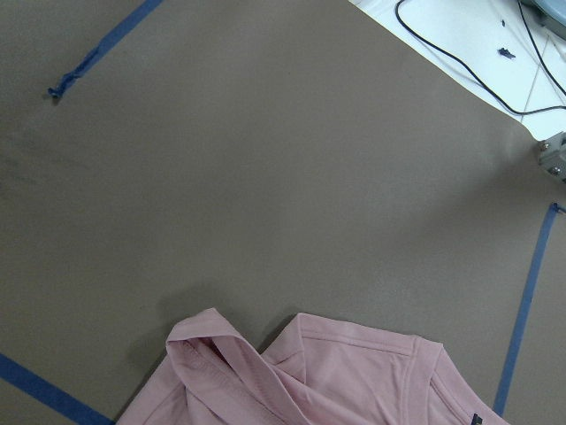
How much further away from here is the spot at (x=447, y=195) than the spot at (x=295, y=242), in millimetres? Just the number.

59

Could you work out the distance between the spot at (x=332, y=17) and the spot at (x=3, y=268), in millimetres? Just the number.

336

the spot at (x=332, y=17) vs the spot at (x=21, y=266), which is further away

spot at (x=332, y=17)

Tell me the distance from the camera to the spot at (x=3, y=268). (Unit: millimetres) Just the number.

240

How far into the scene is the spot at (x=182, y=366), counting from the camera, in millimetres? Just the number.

252

